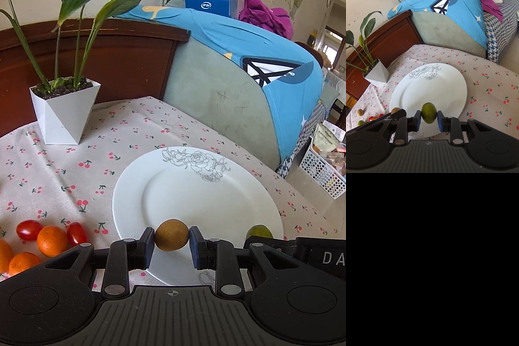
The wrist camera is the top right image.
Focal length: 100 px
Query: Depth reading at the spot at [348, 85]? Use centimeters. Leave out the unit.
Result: 32.9
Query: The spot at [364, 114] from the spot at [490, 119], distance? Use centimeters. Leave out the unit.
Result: 40.7
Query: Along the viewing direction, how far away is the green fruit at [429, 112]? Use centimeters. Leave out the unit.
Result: 13.6
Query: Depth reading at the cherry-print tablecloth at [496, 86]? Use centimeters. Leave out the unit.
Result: 18.8
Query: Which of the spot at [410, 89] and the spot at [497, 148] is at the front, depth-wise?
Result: spot at [497, 148]
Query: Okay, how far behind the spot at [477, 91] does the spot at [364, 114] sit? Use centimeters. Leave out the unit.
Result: 10.6
